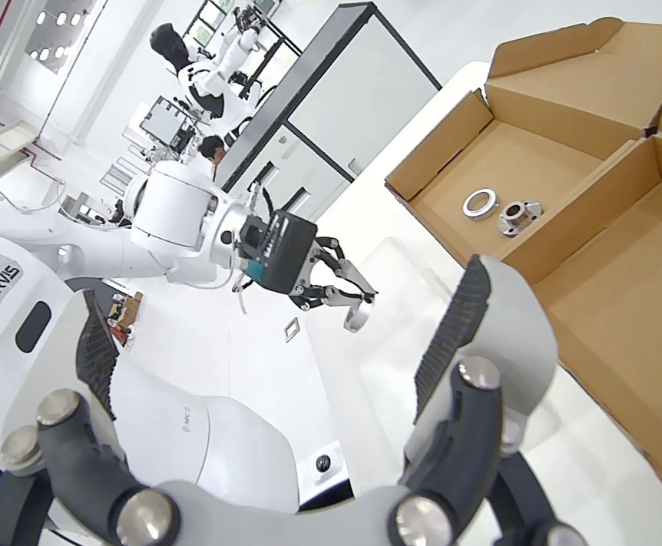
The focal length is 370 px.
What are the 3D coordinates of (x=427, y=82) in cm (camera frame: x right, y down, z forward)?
(27.5, -55.9, 108.9)

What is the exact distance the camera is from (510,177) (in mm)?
573

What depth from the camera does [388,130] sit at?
1.112 m

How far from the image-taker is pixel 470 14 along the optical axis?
8.359ft

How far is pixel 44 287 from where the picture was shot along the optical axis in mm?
375

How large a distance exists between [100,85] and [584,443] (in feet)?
19.526

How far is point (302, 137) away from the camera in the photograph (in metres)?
1.001

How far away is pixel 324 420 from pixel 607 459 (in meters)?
1.344

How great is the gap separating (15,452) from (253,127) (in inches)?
46.65

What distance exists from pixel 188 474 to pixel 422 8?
3.952 metres

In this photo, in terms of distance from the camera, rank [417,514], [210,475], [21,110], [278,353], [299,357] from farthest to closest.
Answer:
[21,110] > [278,353] > [299,357] > [210,475] > [417,514]

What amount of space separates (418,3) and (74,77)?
433.6cm

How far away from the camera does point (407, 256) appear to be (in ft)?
2.129

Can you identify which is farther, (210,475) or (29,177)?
(29,177)

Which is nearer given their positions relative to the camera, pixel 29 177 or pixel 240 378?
pixel 240 378

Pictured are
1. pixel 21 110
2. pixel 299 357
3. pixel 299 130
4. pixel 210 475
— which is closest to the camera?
pixel 210 475

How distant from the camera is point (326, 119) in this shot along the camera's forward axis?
3.362 ft

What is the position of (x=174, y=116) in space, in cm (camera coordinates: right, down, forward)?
(-176.0, -174.5, 388.5)

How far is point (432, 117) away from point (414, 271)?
405mm

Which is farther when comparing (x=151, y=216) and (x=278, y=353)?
(x=278, y=353)

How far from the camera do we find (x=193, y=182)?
39.1cm

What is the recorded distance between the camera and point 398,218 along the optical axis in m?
0.726

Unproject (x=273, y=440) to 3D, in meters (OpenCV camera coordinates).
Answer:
(-0.097, 0.265, 0.577)
